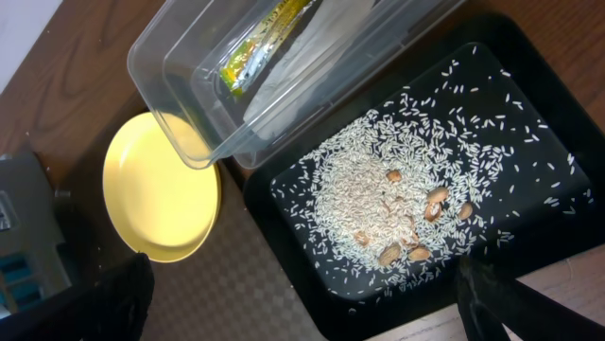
Q1. Where's the black tray near <555, 236> relative to the claw, left or right?
A1. right

Q2. Need the left-right offset of the yellow plate near <163, 194> wrt the fingertips. Use centimetres.
A2. 17.9 left

Q3. Would a 30 cm advance of the TCP along its approach vector fall short of the black tray near <555, 236>? Yes or no?
A3. no

Q4. Does the TCP fall short of the yellow plate near <163, 194> after 40 cm along its heading? Yes or no?
A4. no

